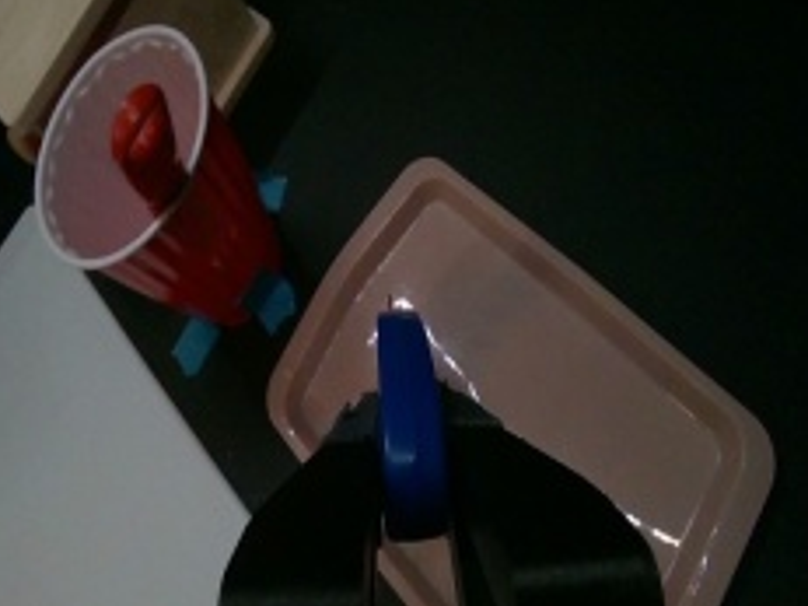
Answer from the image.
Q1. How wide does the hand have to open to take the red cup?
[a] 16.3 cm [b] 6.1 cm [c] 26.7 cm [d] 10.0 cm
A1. d

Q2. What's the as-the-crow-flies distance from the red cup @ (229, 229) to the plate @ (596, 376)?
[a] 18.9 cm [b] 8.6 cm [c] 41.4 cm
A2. a

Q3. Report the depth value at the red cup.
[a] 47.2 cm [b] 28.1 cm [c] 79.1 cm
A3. b

